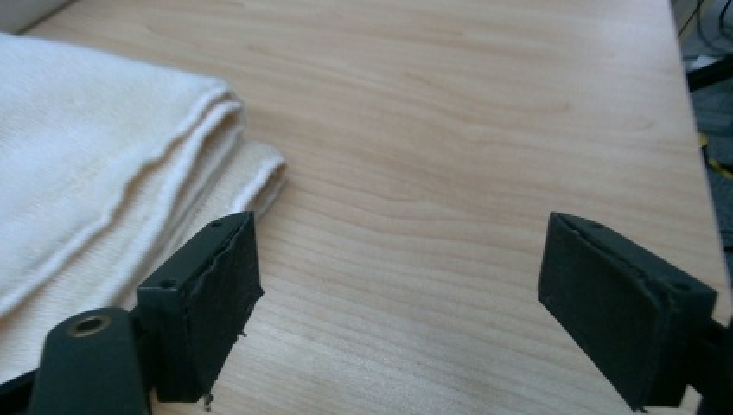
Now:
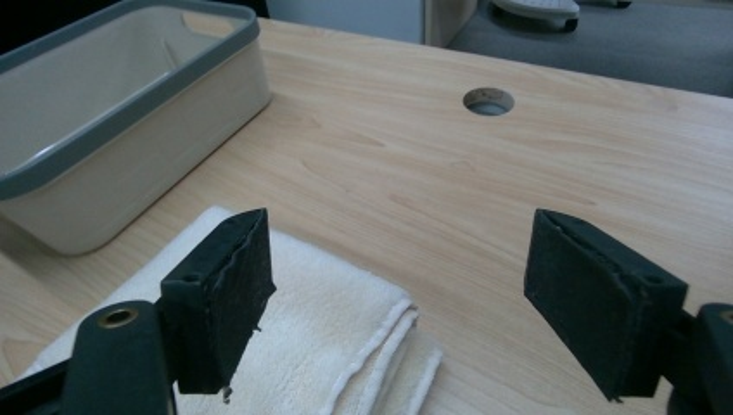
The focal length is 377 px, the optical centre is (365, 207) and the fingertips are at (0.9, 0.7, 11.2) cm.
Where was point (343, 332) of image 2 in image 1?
[144, 127]
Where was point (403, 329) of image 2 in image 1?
[217, 115]
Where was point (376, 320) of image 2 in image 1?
[185, 107]
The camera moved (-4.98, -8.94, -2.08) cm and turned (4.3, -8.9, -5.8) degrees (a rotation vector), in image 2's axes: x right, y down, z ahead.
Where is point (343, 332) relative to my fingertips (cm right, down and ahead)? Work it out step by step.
Same point in image 1: (144, 127)
Lens distortion: small
With the camera's turn undone = (144, 127) rotated by (-4.3, 8.9, 5.8) degrees = (226, 144)
Parallax in y = 144 - 332 = -188 px
Pixels from centre = 144 - 207 = -63 px
Depth = (focal length * move down - pixels from centre * move ahead) / parallax = (377 * (-8.94) - (-63) * (-2.08)) / (-188) = (-3370.38 - 131.04) / (-188) = -3501.42 / (-188) = 18.6 cm
Right of the camera = (x - centre x) * depth / focal length = (343 - 365) * 18.6 / 377 = -1.1 cm
Down from the camera = (y - centre y) * depth / focal length = (332 - 207) * 18.6 / 377 = 6.2 cm
From the fingertips = (right, down, depth) - fingertips = (-1.1, 6.2, 18.6) - (0.9, 0.7, 11.2) = (-2.0, 5.5, 7.4) cm
If I closed now, would that point be between the fingertips? no
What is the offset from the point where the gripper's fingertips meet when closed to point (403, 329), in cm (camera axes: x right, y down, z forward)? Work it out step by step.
Same point in image 1: (217, 115)
Lens distortion: small
With the camera's turn undone = (217, 115) rotated by (-4.3, 8.9, 5.8) degrees = (291, 137)
Parallax in y = 137 - 329 = -192 px
Pixels from centre = 137 - 207 = -70 px
Depth = (focal length * move down - pixels from centre * move ahead) / parallax = (377 * (-8.94) - (-70) * (-2.08)) / (-192) = (-3370.38 - 145.6) / (-192) = -3515.98 / (-192) = 18.3 cm
Right of the camera = (x - centre x) * depth / focal length = (403 - 365) * 18.3 / 377 = 1.8 cm
Down from the camera = (y - centre y) * depth / focal length = (329 - 207) * 18.3 / 377 = 5.9 cm
From the fingertips = (right, down, depth) - fingertips = (1.8, 5.9, 18.3) - (0.9, 0.7, 11.2) = (0.9, 5.2, 7.1) cm
If I closed now, would that point be between the fingertips? no
